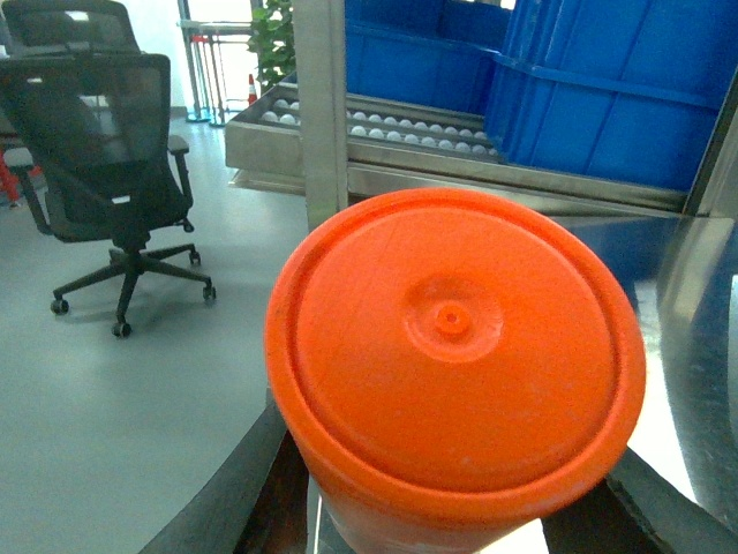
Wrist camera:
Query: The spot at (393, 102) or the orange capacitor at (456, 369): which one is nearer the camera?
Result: the orange capacitor at (456, 369)
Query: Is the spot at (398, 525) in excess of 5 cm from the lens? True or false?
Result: true
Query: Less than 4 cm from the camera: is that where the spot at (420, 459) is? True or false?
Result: false
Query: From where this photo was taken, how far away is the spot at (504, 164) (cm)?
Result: 75.9 cm
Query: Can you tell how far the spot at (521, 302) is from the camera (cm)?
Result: 6.3 cm
